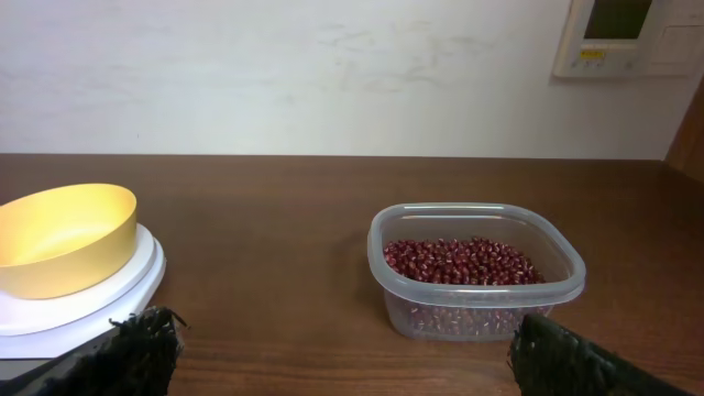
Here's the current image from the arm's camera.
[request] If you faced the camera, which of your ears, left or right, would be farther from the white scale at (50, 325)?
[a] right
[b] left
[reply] [b] left
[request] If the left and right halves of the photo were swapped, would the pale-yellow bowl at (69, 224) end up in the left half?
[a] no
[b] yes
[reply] [a] no
